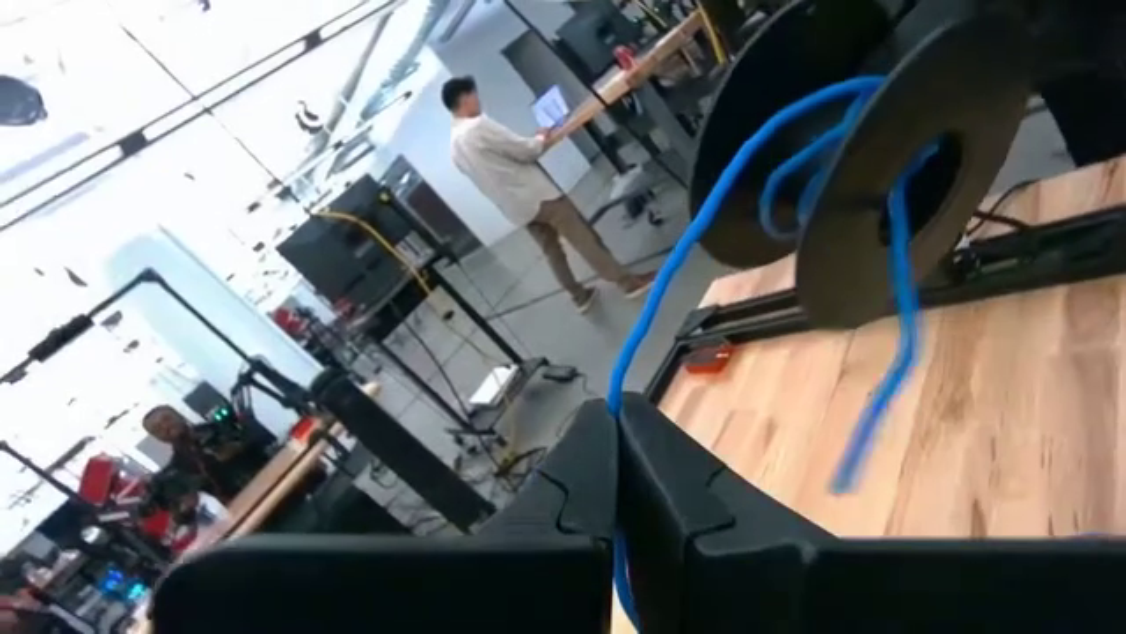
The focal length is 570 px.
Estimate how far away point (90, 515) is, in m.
2.68
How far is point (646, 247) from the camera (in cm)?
376.6
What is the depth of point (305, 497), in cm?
249.3
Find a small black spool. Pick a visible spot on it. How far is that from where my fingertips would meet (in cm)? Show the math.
Where the fingertips would meet: at (620, 422), depth ~ 11.0 cm
Small black spool: at (952, 55), depth ~ 9.7 cm
Ahead = object depth - fingertip depth = 9.7 - 11.0 = -1.3 cm
Right of the fingertips ~ 5.6 cm
Down from the fingertips ~ -6.5 cm
Total distance = sqrt(ahead**2 + right**2 + down**2) = sqrt((-1.3)**2 + 5.6**2 + (-6.5)**2) = 8.7 cm
